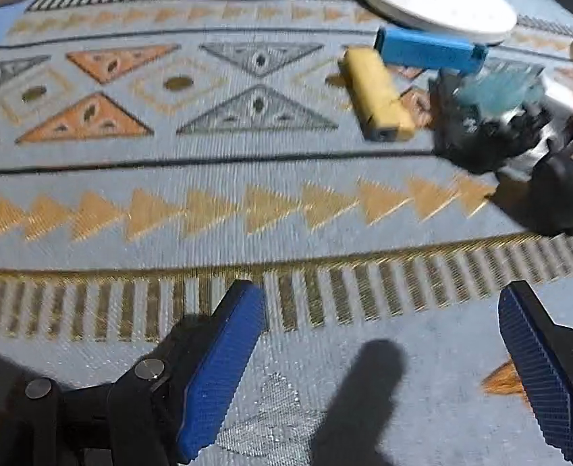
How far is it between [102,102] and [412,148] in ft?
0.583

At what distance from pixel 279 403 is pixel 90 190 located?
12.6 centimetres

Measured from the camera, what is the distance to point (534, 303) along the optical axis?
9.2 cm

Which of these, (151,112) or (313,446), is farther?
(151,112)

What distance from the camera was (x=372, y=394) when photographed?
0.139m

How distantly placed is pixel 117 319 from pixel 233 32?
208 mm

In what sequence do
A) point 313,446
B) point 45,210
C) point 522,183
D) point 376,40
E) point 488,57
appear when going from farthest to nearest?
point 488,57
point 376,40
point 522,183
point 45,210
point 313,446

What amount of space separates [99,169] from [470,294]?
180 mm

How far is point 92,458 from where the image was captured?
11.8cm

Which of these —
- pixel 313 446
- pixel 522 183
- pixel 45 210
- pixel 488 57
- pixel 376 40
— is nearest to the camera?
pixel 313 446

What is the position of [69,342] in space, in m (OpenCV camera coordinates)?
(-0.085, 0.043, 0.141)

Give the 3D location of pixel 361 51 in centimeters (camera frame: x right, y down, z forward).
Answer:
(4.5, -11.4, 24.2)

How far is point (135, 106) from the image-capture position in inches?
8.47

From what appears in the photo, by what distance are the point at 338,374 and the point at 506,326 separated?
0.063 m

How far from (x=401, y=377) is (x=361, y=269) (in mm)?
48

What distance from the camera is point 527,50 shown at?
0.300 m

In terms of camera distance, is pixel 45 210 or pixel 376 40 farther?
pixel 376 40

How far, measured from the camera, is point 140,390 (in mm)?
78

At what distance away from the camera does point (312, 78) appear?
24.1cm

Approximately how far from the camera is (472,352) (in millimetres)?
147

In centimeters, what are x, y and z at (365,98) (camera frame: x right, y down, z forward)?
(4.3, -7.4, 21.9)

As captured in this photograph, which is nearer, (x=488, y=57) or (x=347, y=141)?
(x=347, y=141)

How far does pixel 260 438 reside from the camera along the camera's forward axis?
128 millimetres
